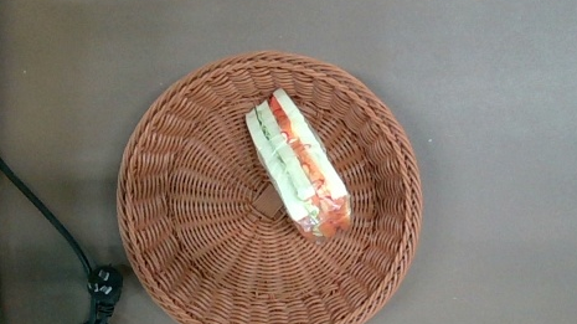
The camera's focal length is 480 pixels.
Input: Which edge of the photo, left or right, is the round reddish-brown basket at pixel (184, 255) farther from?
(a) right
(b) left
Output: (a)
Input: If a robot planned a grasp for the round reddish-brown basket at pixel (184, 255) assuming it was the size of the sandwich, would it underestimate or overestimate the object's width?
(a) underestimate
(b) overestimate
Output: (a)
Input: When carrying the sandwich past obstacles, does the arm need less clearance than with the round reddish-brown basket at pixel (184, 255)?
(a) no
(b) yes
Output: (b)
